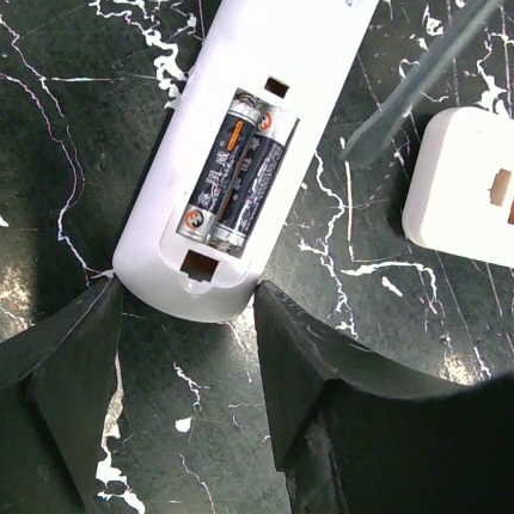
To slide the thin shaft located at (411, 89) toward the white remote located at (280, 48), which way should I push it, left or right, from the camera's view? left
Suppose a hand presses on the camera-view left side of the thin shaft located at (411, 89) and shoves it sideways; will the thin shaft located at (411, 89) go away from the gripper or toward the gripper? away from the gripper
